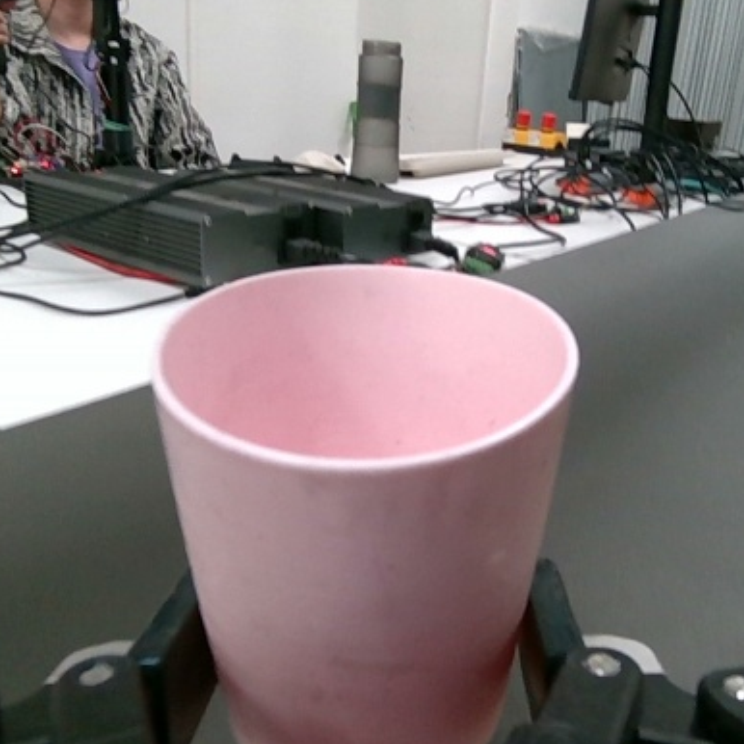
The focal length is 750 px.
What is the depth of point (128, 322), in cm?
48.7
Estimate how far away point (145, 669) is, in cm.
12.1
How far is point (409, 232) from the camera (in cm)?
67.4
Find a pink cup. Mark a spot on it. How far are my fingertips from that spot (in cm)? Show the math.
Where the fingertips would meet: pixel (373, 629), depth: about 16.4 cm
Pink cup: pixel (365, 417), depth: about 15.7 cm
Ahead = object depth - fingertip depth = 15.7 - 16.4 = -0.7 cm
Right of the fingertips: about -0.1 cm
Down from the fingertips: about -4.8 cm
Total distance = sqrt(ahead^2 + right^2 + down^2) = sqrt((-0.7)^2 + (-0.1)^2 + (-4.8)^2) = 4.9 cm
